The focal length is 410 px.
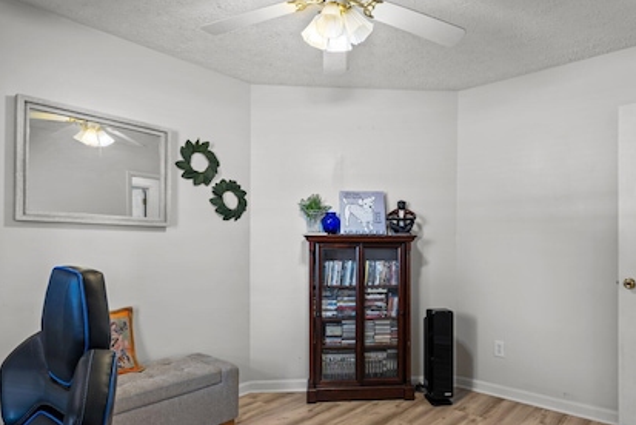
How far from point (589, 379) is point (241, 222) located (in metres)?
2.80

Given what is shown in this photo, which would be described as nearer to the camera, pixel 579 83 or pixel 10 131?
pixel 10 131

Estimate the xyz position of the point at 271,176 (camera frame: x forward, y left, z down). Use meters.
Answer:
(3.45, 0.36, -0.28)

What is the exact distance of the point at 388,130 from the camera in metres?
3.50

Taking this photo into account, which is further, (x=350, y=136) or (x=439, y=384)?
(x=350, y=136)

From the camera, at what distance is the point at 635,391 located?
2.30 m

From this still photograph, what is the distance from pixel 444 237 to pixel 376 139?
39.6 inches

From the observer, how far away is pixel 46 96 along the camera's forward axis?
99.5 inches

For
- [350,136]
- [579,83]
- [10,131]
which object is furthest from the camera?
[350,136]

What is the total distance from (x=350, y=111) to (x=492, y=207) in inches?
55.0

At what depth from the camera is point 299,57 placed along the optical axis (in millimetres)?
3006

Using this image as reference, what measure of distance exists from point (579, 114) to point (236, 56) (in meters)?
2.43

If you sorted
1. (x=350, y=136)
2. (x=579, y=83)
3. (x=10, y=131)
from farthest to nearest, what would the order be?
(x=350, y=136) > (x=579, y=83) > (x=10, y=131)

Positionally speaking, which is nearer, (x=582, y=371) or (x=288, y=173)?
(x=582, y=371)

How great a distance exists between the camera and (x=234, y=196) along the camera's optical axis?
3.35 m

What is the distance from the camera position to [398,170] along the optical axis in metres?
3.47

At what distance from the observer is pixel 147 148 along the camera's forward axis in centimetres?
288

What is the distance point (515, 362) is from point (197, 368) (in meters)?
2.31

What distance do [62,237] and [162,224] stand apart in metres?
0.58

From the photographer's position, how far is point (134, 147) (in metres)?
2.82

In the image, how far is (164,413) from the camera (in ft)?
7.40

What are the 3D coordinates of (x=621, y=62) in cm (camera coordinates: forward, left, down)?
(269, -202, -99)

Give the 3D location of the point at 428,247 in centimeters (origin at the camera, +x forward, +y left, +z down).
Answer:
(341, -95, 30)
